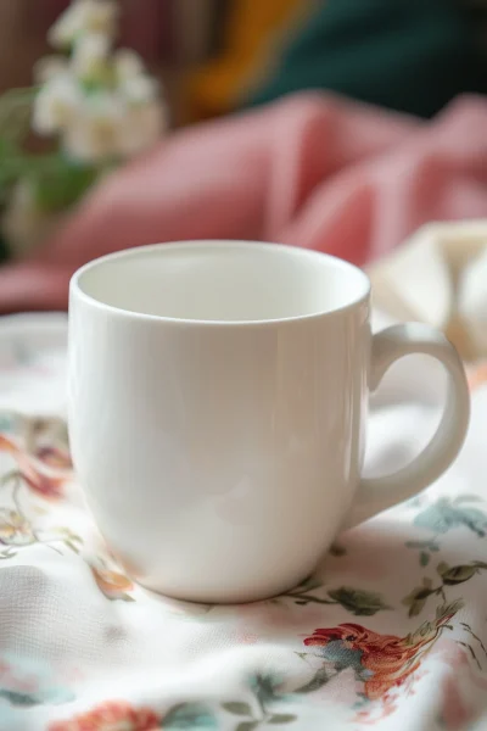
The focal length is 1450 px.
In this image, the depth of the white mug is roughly 39.2 cm.
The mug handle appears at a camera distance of 43.7 cm.
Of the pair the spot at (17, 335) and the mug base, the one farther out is the spot at (17, 335).
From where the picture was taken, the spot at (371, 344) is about 42.6 cm away.
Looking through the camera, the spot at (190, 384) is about 39.1 cm away.
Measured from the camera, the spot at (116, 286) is 45.6 cm away.
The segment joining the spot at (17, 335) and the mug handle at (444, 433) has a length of 21.7 cm.
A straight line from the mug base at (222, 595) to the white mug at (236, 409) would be 6.0 cm long.
